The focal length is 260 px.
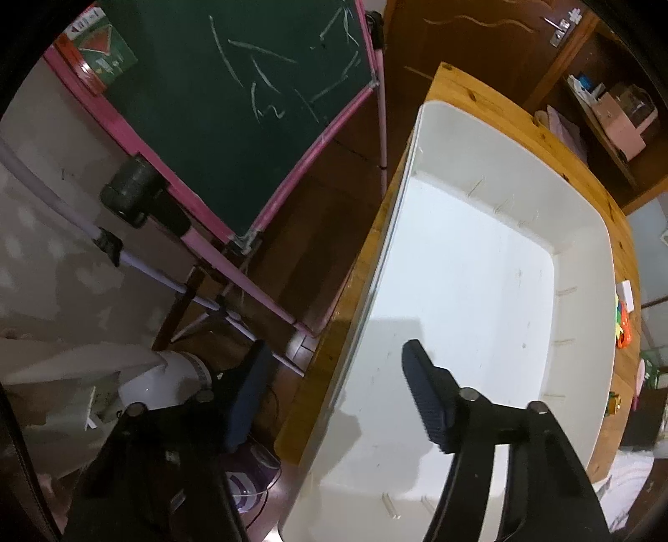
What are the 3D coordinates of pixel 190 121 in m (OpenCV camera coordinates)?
(-0.152, -0.168, 0.199)

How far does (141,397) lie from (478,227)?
73.7 cm

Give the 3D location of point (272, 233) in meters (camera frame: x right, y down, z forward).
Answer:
(-0.224, -0.171, 0.897)

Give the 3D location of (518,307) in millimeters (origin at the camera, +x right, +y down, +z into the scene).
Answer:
(189, 28, 212)

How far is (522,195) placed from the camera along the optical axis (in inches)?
8.03

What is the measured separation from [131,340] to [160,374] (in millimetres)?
228

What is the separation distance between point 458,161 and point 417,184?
4.9 cm

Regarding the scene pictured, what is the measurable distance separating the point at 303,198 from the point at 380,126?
1.398ft

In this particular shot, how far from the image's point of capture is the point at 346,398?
17.9cm

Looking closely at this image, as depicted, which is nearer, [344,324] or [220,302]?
[344,324]

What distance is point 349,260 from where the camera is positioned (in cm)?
90.5

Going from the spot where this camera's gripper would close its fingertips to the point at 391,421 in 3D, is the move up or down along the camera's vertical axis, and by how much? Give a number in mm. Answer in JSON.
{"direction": "down", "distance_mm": 77}

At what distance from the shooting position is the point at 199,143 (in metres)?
0.22

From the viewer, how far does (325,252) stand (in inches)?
35.57

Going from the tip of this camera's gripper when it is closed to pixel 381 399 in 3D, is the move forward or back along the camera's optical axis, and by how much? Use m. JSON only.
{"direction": "forward", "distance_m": 0.050}

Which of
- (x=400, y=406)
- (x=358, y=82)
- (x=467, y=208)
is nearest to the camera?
(x=400, y=406)

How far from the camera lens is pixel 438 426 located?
0.07 metres

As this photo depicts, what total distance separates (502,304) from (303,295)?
27.47 inches

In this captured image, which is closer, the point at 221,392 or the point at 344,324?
the point at 221,392

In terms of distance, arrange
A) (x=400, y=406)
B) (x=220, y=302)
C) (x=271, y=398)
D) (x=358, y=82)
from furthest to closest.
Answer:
(x=271, y=398), (x=220, y=302), (x=358, y=82), (x=400, y=406)

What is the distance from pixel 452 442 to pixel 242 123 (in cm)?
34.7

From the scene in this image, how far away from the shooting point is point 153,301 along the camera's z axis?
64.0 centimetres

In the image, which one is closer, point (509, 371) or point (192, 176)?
point (509, 371)

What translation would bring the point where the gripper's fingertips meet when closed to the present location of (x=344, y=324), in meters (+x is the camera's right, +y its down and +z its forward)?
(0.008, -0.001, 0.065)

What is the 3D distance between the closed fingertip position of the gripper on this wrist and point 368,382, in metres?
0.07

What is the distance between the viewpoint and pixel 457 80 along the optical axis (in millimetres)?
318

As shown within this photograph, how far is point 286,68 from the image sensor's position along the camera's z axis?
26.2cm
